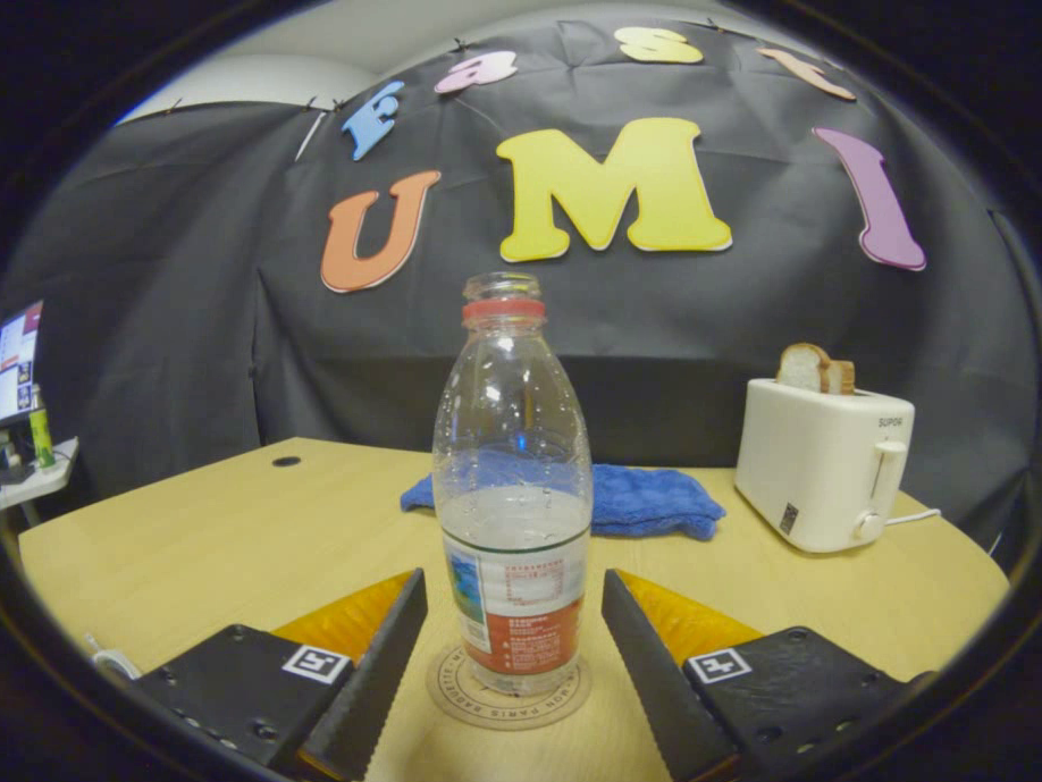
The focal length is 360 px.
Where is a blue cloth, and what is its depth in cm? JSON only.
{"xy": [654, 503], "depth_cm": 36.0}
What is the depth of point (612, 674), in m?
0.158
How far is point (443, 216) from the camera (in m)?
0.567
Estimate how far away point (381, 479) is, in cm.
50.4
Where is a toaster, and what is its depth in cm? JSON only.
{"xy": [825, 440], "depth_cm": 22.9}
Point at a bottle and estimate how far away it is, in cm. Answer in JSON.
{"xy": [512, 450], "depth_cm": 11.5}
